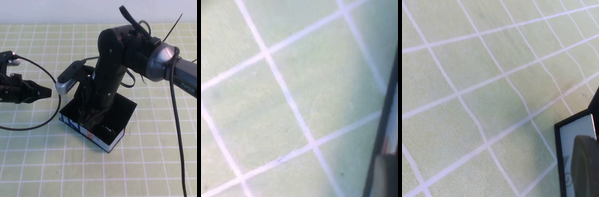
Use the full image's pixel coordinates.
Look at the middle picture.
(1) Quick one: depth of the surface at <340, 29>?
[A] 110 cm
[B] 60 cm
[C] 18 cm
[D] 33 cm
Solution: C
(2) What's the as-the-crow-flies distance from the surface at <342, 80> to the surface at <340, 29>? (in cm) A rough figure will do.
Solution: 2 cm
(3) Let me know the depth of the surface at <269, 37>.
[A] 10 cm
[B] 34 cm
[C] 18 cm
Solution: C
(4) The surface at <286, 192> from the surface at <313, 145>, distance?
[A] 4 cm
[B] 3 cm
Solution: B
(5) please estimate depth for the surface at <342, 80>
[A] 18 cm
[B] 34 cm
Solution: A
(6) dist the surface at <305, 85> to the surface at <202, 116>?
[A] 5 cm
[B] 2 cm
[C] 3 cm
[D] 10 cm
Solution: A
